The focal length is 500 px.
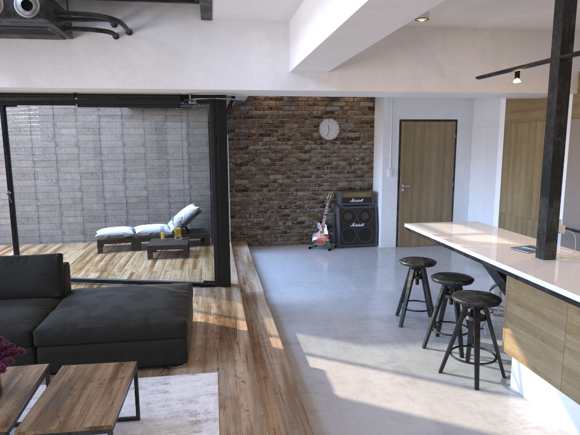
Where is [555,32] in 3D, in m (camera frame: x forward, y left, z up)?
(3.46, -1.83, 1.33)

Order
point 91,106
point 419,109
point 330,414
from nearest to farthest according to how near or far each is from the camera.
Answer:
point 330,414
point 91,106
point 419,109

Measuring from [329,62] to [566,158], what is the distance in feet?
9.81

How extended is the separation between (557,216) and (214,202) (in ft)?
10.7

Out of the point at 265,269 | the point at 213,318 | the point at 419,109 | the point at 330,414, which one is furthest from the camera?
the point at 419,109

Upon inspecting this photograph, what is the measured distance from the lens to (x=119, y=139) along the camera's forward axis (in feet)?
17.9

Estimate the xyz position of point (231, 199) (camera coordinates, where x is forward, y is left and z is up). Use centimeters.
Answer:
(845, 98, 43)

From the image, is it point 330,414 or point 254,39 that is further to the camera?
point 254,39

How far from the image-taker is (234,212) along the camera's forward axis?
8.49 metres

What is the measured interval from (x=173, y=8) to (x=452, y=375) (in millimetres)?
3906

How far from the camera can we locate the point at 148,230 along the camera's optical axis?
5.56m

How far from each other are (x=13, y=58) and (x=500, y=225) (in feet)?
19.3

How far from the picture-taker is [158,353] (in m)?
3.48

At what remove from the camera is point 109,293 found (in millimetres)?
4033

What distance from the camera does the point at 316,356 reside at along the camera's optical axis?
13.7 feet

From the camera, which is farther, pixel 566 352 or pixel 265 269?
pixel 265 269

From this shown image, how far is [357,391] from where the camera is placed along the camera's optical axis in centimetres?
359

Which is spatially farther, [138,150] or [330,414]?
[138,150]

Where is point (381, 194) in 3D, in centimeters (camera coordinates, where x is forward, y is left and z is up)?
(836, -152, 51)

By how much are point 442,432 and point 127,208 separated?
156 inches

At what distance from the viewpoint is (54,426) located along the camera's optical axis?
2.17 meters

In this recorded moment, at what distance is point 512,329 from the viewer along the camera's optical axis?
3471 mm

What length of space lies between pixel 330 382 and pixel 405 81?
116 inches
